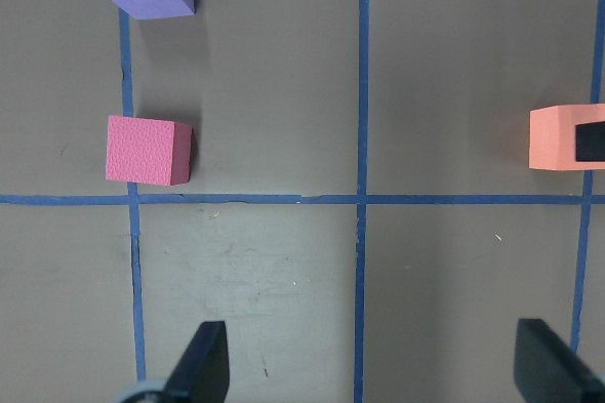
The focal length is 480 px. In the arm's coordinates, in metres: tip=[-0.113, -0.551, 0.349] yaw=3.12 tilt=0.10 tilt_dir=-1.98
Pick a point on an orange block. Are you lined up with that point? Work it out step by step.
Orange block: at (552, 150)
Where the gripper would land: (342, 211)
Error right in the image ≈ 0.199 m
Error up in the image ≈ 0.060 m
Image right, in the arm's axes = (cos(yaw), sin(yaw)) = (cos(3.12), sin(3.12)) = (-1.000, 0.022)
Image up, in the arm's axes = (-sin(yaw), cos(yaw)) = (-0.022, -1.000)
Move = error right · image right + error up · image up = 0.199 · (-1.000, 0.022) + 0.060 · (-0.022, -1.000) = (-0.200, -0.056) m
Target = tip + move = (-0.113, -0.551) + (-0.200, -0.056) = (-0.313, -0.607) m
Distance to move = √((-0.200)² + (-0.056)²) = 0.208 m
Lined up (within 0.02 m)? 0.208 ≥ 0.02, so no
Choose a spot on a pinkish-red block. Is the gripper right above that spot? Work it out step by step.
Pinkish-red block: at (149, 150)
Where the gripper would land: (342, 211)
Error right in the image ≈ -0.178 m
Error up in the image ≈ 0.066 m
Image right, in the arm's axes = (cos(yaw), sin(yaw)) = (cos(3.12), sin(3.12)) = (-1.000, 0.022)
Image up, in the arm's axes = (-sin(yaw), cos(yaw)) = (-0.022, -1.000)
Move = error right · image right + error up · image up = -0.178 · (-1.000, 0.022) + 0.066 · (-0.022, -1.000) = (0.177, -0.070) m
Target = tip + move = (-0.113, -0.551) + (0.177, -0.070) = (0.064, -0.621) m
Distance to move = √(0.177² + (-0.070)²) = 0.190 m
Lined up (within 0.02 m)? 0.190 ≥ 0.02, so no
